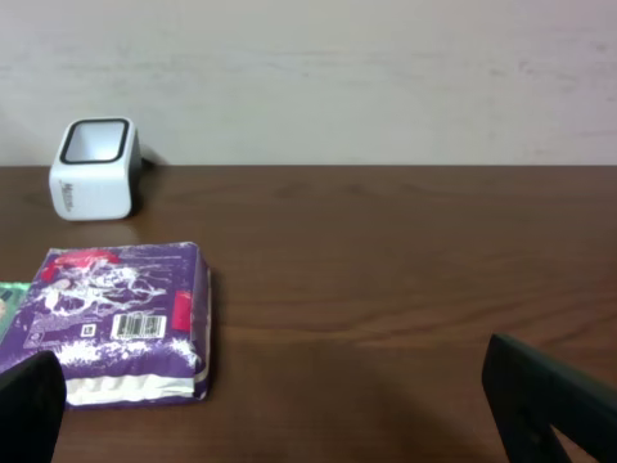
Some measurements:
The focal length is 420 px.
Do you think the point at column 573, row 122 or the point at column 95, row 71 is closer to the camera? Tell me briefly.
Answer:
The point at column 95, row 71 is closer.
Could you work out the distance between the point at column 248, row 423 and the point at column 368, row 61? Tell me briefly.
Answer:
Looks like 0.456 metres.
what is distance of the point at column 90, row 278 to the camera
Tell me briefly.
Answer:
0.278 metres from the camera.
